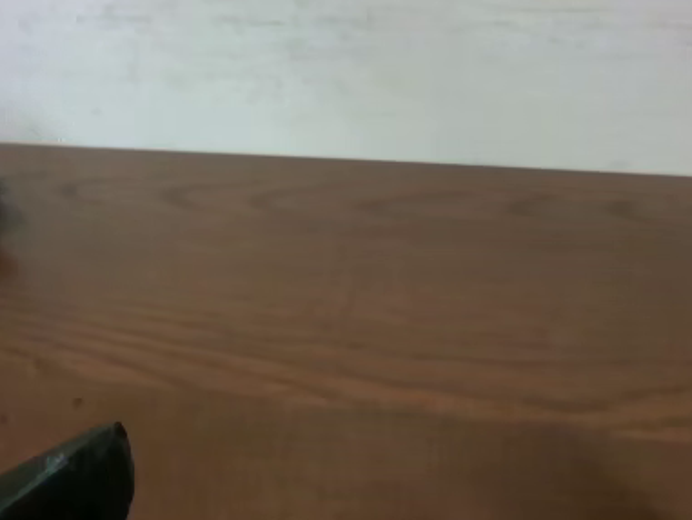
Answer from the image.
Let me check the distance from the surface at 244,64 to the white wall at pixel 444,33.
0.208 m
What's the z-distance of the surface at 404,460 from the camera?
0.300 m
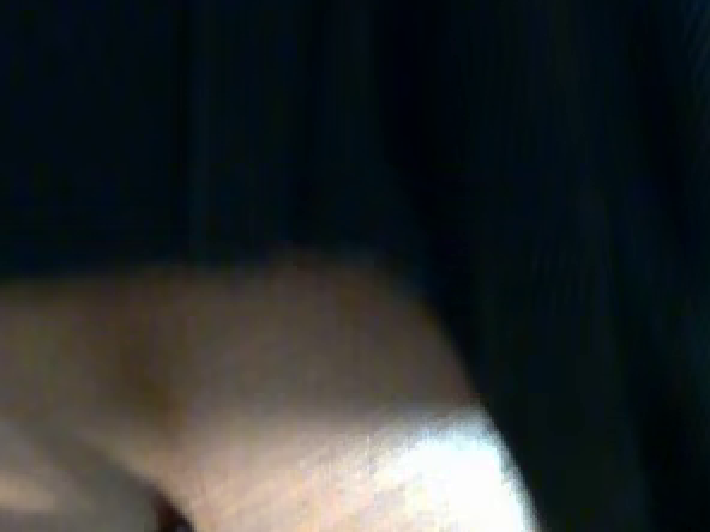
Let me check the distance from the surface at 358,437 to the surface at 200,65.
0.045 m
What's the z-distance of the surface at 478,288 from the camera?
0.081 m
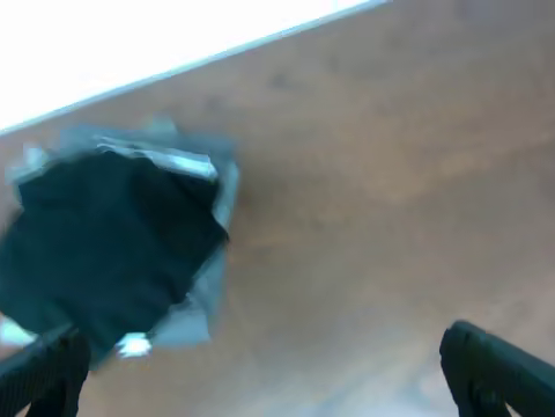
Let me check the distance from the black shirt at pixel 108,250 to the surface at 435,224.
0.391 m
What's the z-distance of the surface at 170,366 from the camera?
0.447 m
